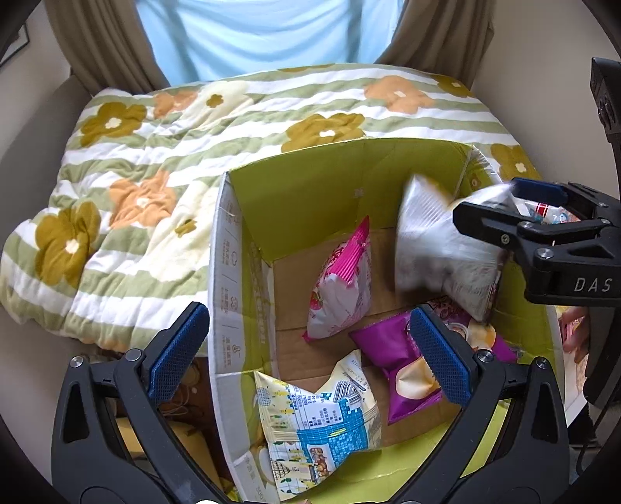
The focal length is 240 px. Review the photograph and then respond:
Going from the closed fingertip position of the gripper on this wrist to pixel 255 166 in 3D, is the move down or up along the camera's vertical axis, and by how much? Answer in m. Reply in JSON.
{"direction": "up", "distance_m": 0.098}

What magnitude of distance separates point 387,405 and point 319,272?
0.175 m

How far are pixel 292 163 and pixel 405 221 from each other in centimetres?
11.7

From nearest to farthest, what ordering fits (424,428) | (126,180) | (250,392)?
(250,392)
(424,428)
(126,180)

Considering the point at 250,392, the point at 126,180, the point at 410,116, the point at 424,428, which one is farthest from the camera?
the point at 410,116

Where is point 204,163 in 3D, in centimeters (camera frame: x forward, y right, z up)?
(67.0, -33.4, 24.1)

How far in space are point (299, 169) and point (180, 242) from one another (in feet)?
1.487

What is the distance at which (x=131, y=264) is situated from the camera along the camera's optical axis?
50.1 centimetres

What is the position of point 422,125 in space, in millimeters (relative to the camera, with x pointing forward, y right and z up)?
(739, 412, 421)

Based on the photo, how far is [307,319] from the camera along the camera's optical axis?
24.1cm

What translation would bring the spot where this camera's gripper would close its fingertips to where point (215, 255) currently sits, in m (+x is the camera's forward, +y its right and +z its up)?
(0.025, -0.065, 0.024)

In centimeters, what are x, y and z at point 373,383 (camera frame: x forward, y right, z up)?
(21.5, 6.8, -15.4)

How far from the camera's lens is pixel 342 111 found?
768mm

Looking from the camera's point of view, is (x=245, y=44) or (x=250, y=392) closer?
(x=250, y=392)

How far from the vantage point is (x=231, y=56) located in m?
0.910

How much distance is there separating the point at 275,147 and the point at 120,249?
55.4 cm

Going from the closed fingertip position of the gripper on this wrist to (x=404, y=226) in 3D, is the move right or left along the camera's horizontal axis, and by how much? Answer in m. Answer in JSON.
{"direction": "right", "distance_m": 0.088}

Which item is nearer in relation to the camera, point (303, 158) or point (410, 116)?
point (303, 158)

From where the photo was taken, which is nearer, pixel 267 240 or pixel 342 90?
pixel 267 240

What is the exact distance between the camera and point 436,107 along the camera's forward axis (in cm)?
79.4

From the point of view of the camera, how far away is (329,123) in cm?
72.6

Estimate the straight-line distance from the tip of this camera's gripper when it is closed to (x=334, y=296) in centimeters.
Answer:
7.4

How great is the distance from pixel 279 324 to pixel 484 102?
1.492 meters

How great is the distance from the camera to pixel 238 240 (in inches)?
7.87

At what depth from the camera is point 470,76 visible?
0.942 meters

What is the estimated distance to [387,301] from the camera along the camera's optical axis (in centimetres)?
25.9

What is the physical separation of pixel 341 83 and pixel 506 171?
29.23 inches
